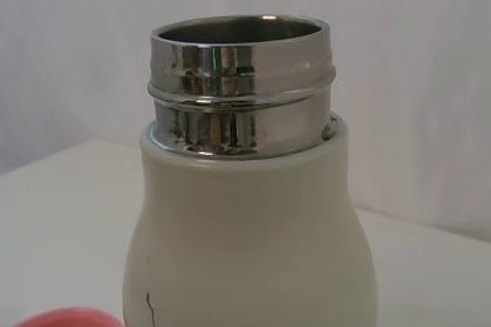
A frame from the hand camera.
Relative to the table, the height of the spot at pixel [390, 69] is 14.6 centimeters.
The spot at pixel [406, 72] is 14.4 centimeters above the table.
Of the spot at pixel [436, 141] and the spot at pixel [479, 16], the spot at pixel [479, 16] is higher.
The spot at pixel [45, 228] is 0.0 centimeters above the table.
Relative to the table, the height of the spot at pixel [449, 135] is 9.5 centimeters.
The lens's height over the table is 24.9 centimeters.
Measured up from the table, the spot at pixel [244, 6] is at 19.5 centimeters.
